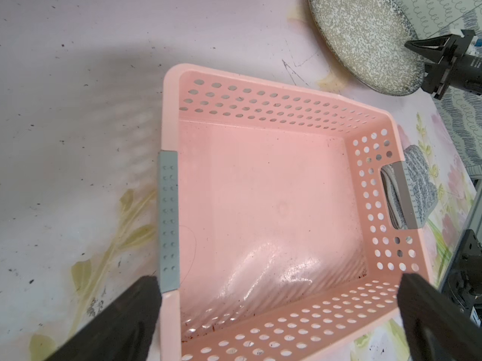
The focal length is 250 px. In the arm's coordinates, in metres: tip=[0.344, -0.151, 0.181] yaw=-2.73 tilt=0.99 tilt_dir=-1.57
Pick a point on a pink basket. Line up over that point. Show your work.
Pink basket: pixel (295, 259)
Spot straight below the gripper: (181, 274)
Offset right in the picture ~ 0.123 m
Offset up in the picture ~ 0.013 m
Picture right, in the arm's axes = (cos(yaw), sin(yaw)) = (cos(-2.73), sin(-2.73)) = (-0.916, -0.400)
Picture up, in the arm's axes = (-sin(yaw), cos(yaw)) = (0.400, -0.916)
Move = offset right * picture right + offset up * picture up = 0.123 * (-0.916, -0.400) + 0.013 * (0.400, -0.916) = (-0.107, -0.061) m
Goal = tip + move = (0.344, -0.151) + (-0.107, -0.061) = (0.237, -0.212) m
Distance to move = sqrt((-0.107)**2 + (-0.061)**2) = 0.123 m
Lined up already (within 0.02 m)? 0.123 >= 0.02, so no
